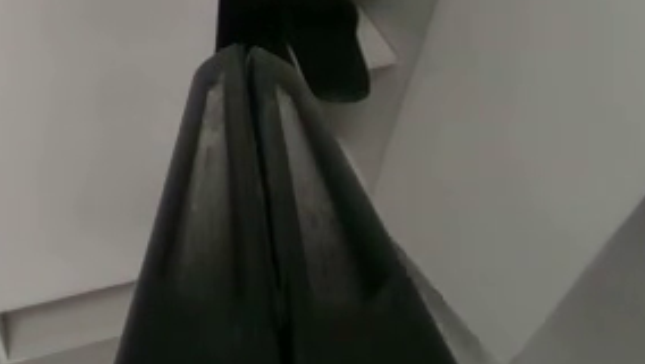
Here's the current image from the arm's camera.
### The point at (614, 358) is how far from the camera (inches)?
It's roughly 43.1 in from the lens.

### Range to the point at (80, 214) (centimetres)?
About 71.1 cm from the camera.

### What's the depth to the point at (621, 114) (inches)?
Maybe 26.8 in.

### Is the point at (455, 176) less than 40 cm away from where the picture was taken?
no

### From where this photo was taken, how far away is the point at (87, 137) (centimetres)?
About 63.1 cm from the camera.

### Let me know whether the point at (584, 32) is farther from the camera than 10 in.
yes

